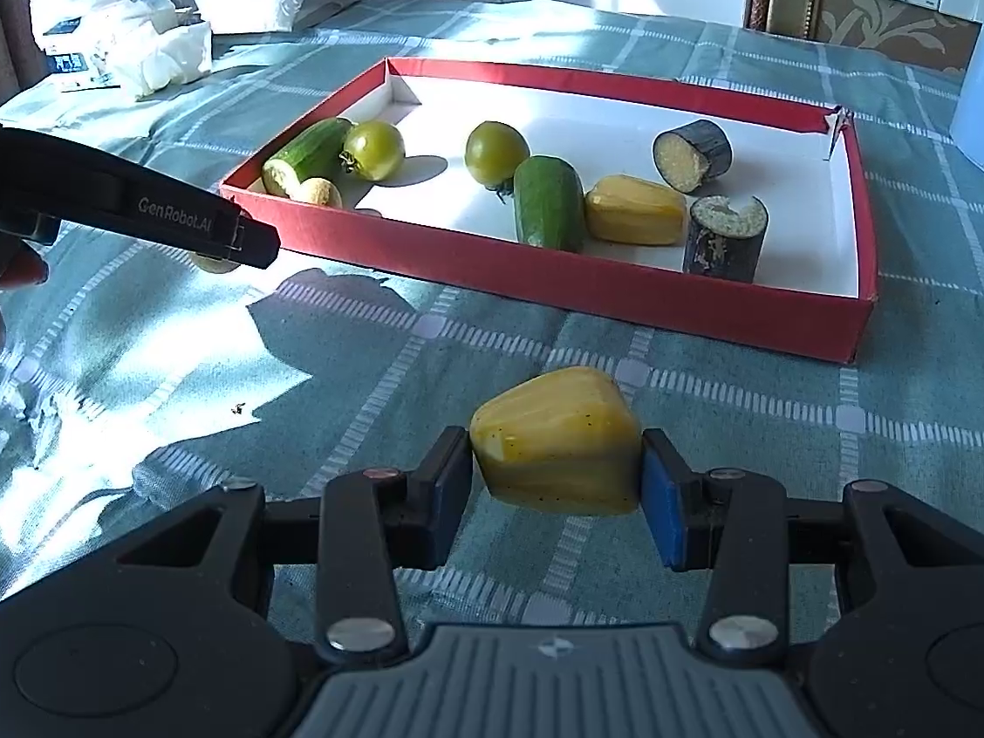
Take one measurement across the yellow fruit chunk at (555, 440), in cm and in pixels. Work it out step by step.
True size ≈ 3.0 cm
Endpoints: (555, 371), (555, 511)
Size in pixels = 511 - 371 = 140 px
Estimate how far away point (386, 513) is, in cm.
9.0
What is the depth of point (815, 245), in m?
0.319
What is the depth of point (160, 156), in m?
0.397
